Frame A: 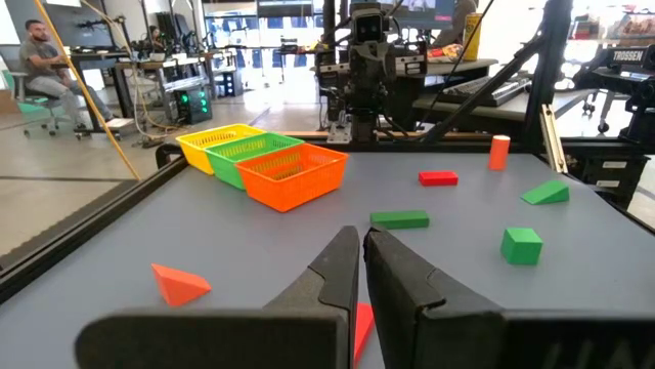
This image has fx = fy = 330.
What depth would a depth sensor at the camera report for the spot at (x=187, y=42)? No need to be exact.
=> The spot at (x=187, y=42) lies at roughly 376 cm from the camera.
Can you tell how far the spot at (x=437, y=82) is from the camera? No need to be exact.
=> From the lens, the spot at (x=437, y=82) is about 100 cm away.
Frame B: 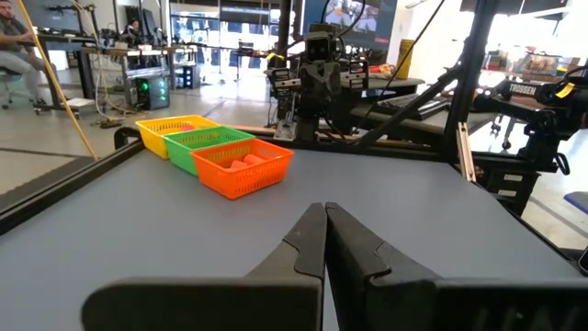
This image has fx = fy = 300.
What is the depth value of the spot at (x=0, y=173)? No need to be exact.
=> Relative to the camera, the spot at (x=0, y=173) sits at a depth of 227 cm.
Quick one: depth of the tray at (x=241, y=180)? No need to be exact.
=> From where the picture was taken, the tray at (x=241, y=180) is about 47 cm away.
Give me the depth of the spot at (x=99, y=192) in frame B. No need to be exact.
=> Looking through the camera, the spot at (x=99, y=192) in frame B is about 46 cm away.
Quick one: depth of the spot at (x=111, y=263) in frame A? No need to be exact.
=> The distance from the camera to the spot at (x=111, y=263) in frame A is 38 cm.
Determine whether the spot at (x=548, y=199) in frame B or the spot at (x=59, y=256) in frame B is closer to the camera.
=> Of the spot at (x=548, y=199) in frame B and the spot at (x=59, y=256) in frame B, the lower depth value goes to the spot at (x=59, y=256) in frame B.
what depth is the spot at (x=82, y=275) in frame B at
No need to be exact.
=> Along the camera's viewing axis, the spot at (x=82, y=275) in frame B is 30 cm out.
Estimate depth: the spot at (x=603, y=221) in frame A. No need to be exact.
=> The spot at (x=603, y=221) in frame A lies at roughly 44 cm from the camera.
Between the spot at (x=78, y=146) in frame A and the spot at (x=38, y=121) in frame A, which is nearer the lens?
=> Between the spot at (x=38, y=121) in frame A and the spot at (x=78, y=146) in frame A, the one closer to the camera is the spot at (x=78, y=146) in frame A.
